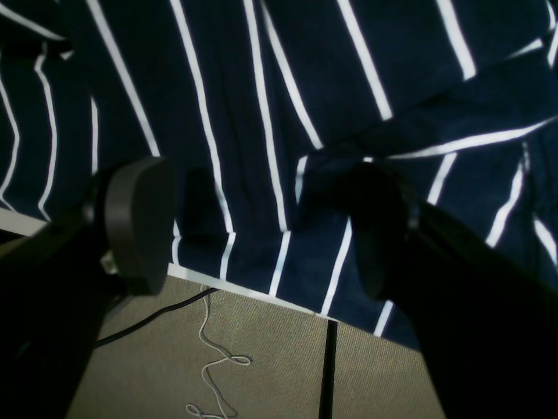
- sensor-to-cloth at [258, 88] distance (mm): 122
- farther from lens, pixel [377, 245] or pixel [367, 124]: pixel [367, 124]
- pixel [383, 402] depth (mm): 1056
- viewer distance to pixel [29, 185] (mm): 166
